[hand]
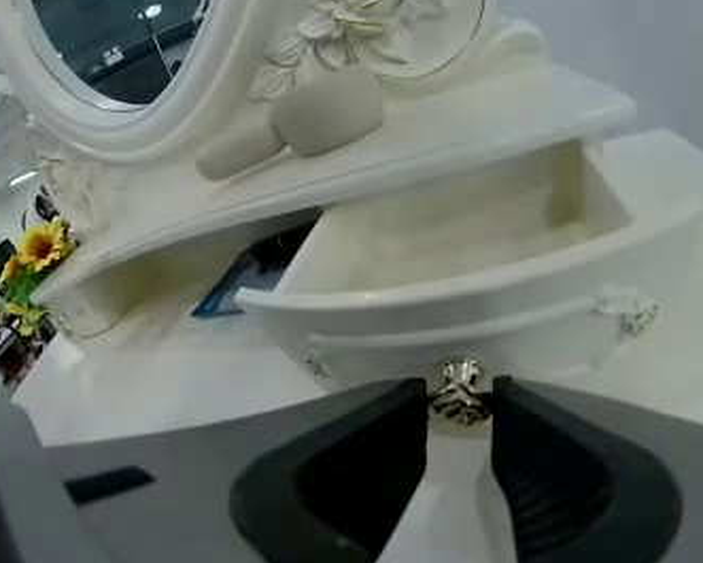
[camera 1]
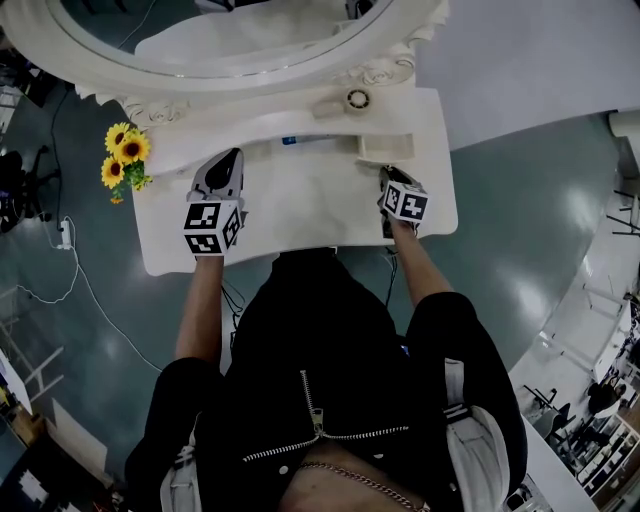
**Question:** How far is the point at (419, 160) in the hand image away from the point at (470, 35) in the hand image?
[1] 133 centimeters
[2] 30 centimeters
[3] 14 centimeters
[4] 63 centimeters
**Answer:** [3] 14 centimeters

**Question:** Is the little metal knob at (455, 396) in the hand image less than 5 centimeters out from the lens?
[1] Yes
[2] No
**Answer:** [2] No

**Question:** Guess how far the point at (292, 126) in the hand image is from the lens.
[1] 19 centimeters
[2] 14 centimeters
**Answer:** [1] 19 centimeters

